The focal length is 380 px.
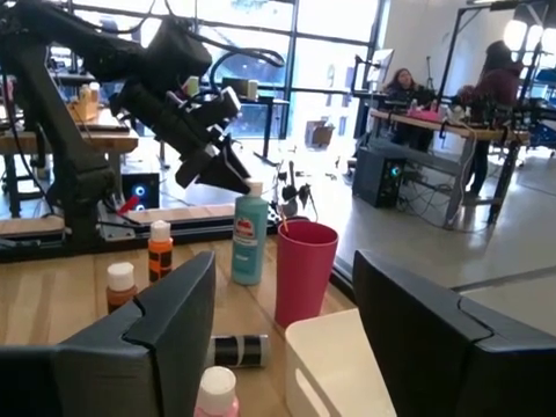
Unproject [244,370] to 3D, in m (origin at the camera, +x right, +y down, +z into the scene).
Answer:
(-0.037, 0.180, 0.419)

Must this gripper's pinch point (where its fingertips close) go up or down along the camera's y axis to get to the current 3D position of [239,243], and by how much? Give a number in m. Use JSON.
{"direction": "down", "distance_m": 0.036}

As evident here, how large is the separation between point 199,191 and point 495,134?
2533 millimetres

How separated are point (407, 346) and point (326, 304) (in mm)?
491

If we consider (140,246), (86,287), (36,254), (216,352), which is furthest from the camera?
(140,246)

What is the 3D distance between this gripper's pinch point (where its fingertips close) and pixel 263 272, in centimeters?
52.4

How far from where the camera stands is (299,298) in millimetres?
476

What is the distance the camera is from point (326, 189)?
4.028 meters

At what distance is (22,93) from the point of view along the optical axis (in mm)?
576

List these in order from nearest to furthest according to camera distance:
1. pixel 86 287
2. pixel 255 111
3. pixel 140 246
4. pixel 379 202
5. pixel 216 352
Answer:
pixel 216 352, pixel 86 287, pixel 140 246, pixel 379 202, pixel 255 111

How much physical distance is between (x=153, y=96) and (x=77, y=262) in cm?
30.7

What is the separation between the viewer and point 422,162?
3322mm

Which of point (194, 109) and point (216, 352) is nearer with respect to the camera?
point (216, 352)

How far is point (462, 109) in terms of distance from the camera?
10.782 feet

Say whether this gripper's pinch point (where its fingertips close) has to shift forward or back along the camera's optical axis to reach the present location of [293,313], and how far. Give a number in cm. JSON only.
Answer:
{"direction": "forward", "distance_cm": 37.7}

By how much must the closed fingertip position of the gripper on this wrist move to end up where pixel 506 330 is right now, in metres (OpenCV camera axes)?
(0.034, 0.003, -0.044)

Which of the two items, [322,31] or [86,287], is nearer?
[86,287]

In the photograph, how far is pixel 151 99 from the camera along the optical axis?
18.41 inches

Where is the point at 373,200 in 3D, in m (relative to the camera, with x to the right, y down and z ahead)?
(0.885, -0.071, 3.569)

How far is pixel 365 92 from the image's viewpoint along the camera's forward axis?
422.1 centimetres

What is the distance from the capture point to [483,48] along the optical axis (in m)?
3.644

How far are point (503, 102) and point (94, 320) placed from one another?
3607mm

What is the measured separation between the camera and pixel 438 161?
3224 mm

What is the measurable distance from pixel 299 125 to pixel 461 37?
2.153 meters

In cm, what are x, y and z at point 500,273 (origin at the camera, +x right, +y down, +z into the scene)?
(148.2, 43.6, 258.2)

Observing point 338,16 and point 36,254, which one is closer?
point 36,254

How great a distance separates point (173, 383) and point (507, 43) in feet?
13.703
